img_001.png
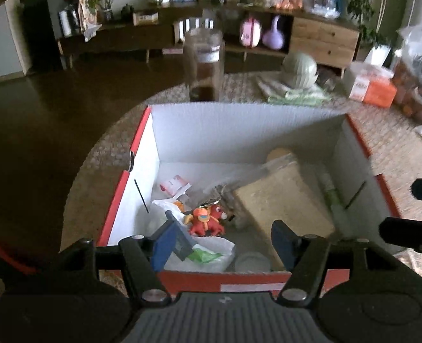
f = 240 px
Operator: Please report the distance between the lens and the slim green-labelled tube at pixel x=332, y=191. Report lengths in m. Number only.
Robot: 0.312
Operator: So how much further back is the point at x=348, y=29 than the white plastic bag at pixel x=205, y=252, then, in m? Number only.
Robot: 1.037
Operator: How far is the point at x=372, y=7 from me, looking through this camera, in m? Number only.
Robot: 1.178
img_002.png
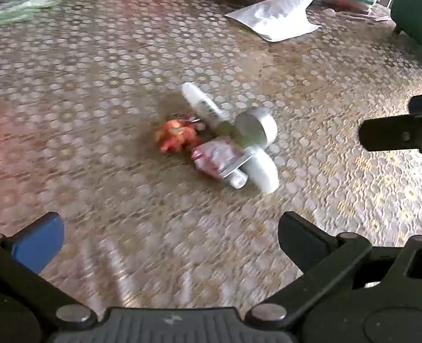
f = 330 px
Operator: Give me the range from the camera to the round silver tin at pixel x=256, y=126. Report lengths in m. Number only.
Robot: 0.288
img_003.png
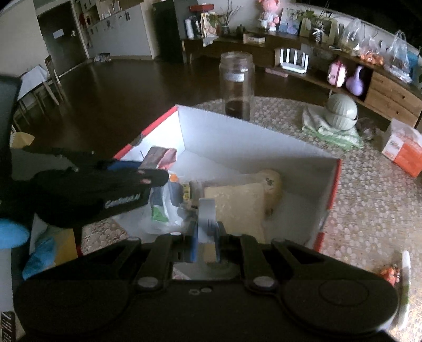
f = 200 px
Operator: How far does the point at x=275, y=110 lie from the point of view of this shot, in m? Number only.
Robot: 0.478
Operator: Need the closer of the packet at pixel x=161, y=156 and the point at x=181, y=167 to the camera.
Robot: packet at pixel x=161, y=156
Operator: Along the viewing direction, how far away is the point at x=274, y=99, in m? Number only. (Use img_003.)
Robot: 0.516
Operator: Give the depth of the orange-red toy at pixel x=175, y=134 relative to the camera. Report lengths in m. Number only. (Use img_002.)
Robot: 0.291
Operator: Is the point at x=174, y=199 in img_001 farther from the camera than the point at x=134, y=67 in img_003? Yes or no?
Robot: No
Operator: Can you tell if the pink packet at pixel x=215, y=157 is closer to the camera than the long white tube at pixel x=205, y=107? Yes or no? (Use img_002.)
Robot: Yes
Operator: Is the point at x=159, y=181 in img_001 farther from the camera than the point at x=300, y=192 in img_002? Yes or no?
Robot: Yes
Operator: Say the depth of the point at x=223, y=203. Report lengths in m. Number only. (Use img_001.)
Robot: 0.284
